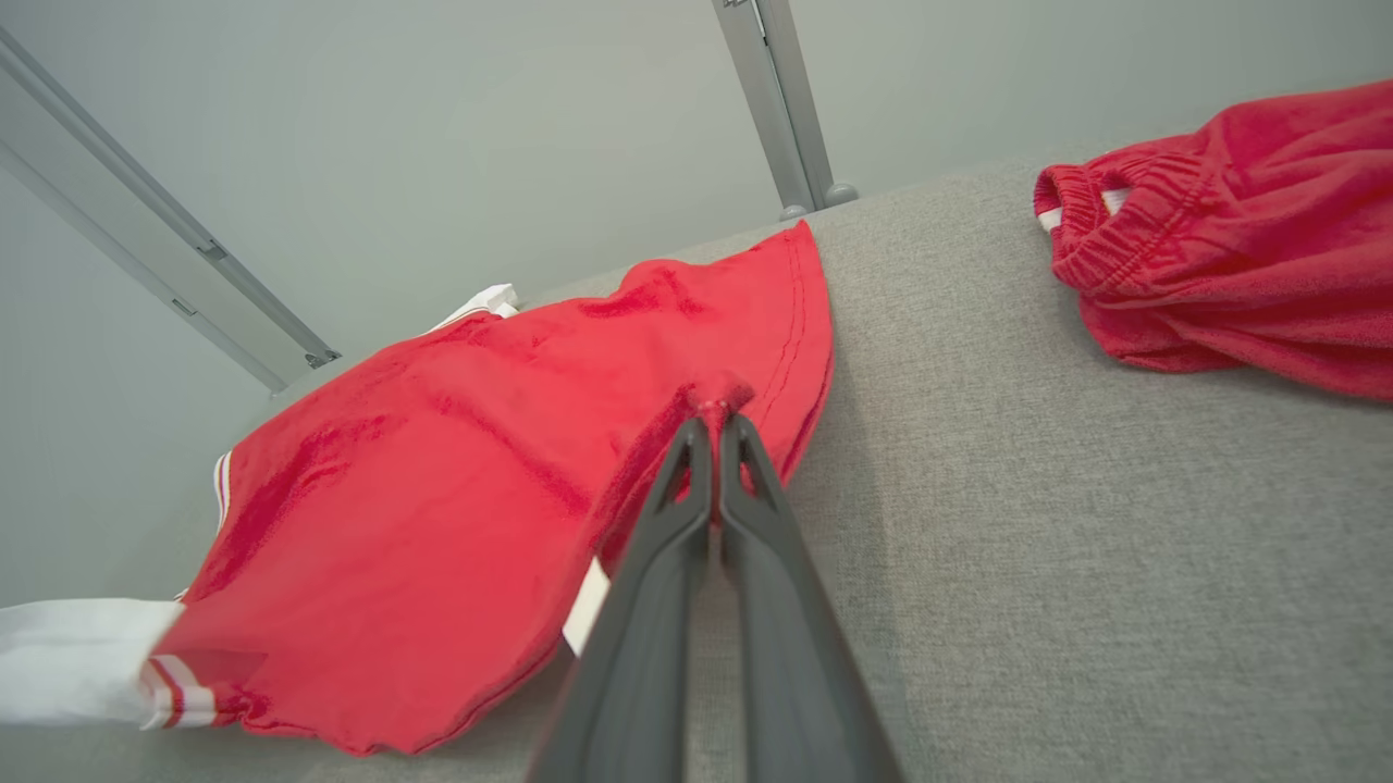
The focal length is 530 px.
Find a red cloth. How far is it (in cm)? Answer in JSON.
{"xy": [438, 485], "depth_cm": 27.9}
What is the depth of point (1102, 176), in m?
0.215
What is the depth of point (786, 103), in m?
0.585
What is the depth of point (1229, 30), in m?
0.459
